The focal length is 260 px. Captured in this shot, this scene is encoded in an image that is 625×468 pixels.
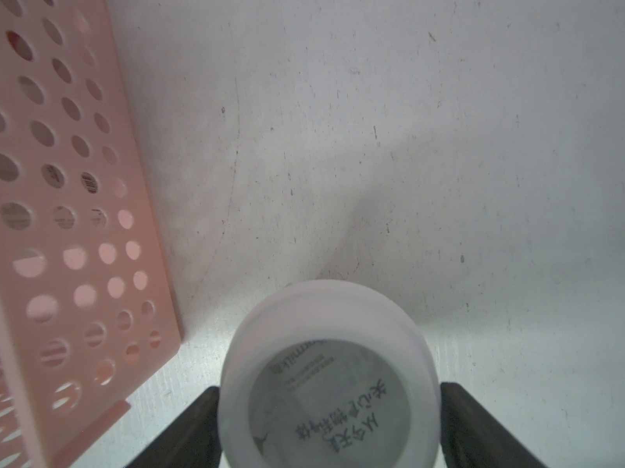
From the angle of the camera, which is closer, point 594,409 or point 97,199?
point 97,199

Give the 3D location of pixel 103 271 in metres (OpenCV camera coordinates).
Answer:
(-0.085, 0.014, 0.107)

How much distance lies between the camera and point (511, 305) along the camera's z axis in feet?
0.462

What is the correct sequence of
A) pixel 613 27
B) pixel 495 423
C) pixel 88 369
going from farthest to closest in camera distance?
pixel 613 27 → pixel 88 369 → pixel 495 423

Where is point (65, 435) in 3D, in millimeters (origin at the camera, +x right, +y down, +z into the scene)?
(-78, 60, 81)

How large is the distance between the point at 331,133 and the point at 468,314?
119mm

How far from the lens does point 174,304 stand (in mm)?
152

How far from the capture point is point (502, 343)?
0.142 metres

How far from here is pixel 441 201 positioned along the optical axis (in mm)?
141

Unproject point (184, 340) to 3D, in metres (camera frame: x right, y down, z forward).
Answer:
(-0.075, 0.059, 0.153)

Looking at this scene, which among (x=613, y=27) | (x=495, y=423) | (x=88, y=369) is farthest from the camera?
(x=613, y=27)

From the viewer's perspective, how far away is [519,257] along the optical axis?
14.0cm

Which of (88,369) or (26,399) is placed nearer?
(26,399)

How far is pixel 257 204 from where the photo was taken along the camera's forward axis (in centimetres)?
14.7

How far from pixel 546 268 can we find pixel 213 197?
0.604 feet

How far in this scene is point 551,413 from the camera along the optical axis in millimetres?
142

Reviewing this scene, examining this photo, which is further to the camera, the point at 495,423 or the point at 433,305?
the point at 433,305

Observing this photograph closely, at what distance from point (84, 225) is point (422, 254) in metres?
0.155

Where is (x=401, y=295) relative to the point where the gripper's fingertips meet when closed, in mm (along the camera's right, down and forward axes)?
(44, -23, 52)

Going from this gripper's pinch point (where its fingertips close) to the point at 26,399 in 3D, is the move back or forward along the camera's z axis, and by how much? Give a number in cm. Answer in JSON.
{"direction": "back", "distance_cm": 1.9}

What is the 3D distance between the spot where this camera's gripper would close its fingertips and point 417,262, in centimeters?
8.3

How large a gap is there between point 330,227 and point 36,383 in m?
0.123

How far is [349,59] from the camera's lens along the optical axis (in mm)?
141

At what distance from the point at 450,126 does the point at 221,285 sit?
149mm

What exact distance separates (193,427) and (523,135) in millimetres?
185

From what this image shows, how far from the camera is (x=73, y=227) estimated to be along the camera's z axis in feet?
0.323

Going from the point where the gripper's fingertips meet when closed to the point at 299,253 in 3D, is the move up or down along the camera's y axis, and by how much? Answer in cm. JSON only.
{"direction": "up", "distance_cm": 4.4}
